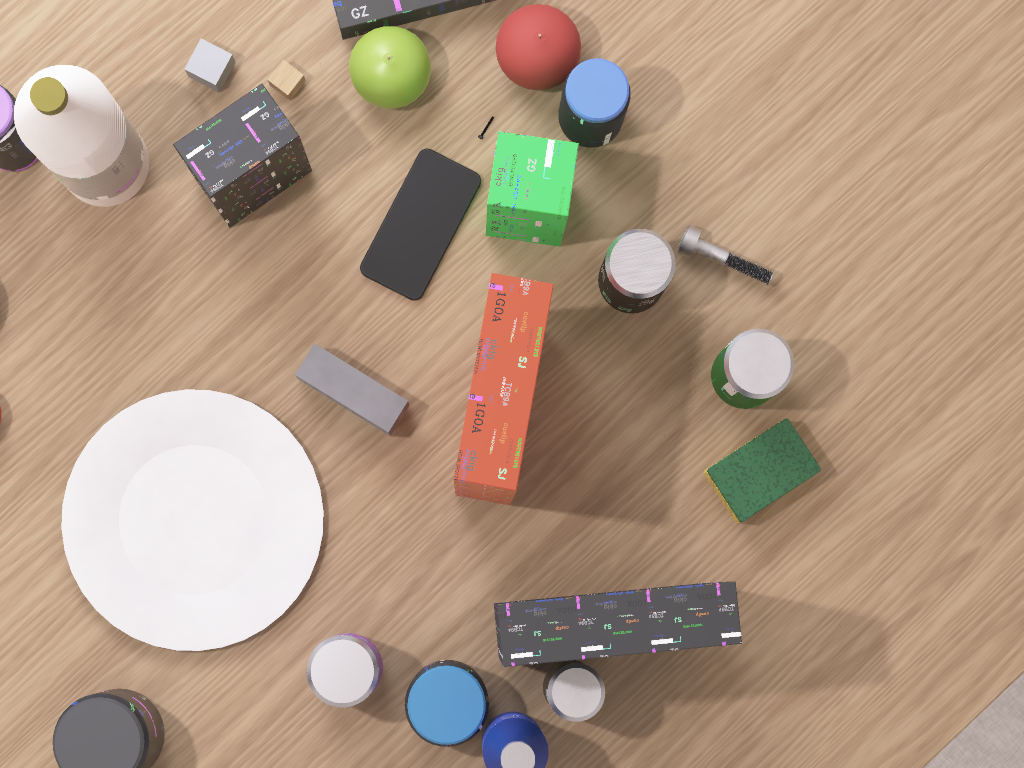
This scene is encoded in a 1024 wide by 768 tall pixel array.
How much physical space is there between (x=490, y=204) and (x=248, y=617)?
1.551 feet

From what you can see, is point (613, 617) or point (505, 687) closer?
point (613, 617)

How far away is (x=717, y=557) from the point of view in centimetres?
224.3

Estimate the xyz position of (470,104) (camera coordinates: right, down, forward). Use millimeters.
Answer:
(-41, -278, 2280)

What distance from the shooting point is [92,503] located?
2.225m

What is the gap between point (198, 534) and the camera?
2231 millimetres

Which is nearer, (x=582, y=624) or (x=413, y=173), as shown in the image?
(x=582, y=624)

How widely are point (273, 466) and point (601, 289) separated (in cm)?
36.3

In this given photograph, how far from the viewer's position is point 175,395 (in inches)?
87.91

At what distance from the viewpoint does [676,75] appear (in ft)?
7.502

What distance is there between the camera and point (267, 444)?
7.327ft

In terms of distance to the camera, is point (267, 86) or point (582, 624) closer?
point (582, 624)

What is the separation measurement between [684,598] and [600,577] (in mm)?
295

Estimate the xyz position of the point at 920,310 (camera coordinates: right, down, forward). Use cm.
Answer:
(40.4, -7.3, 227.0)

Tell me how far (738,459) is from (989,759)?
1093mm

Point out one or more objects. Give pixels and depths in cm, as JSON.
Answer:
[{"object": "box", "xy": [245, 155], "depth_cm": 209.5}, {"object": "jar", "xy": [594, 103], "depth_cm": 215.6}]

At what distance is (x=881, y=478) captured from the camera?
2.253 meters

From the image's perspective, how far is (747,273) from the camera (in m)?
2.250
